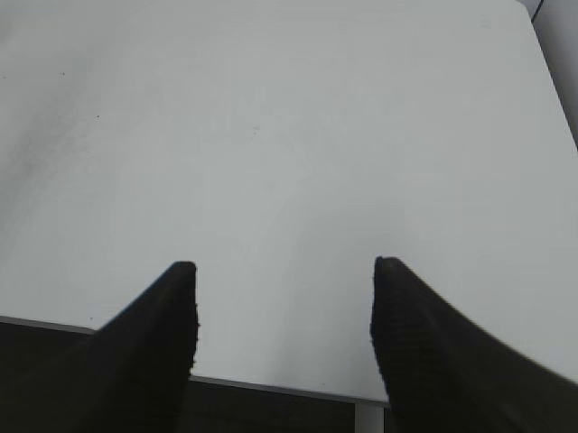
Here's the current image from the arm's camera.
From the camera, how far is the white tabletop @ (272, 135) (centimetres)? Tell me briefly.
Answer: It's about 47.6 centimeters away.
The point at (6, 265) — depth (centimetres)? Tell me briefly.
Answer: It's 37.9 centimeters away.
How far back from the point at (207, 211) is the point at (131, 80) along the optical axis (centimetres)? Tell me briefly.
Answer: 10.9 centimeters behind.
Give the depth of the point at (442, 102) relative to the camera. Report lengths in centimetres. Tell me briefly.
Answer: Around 51.3 centimeters.
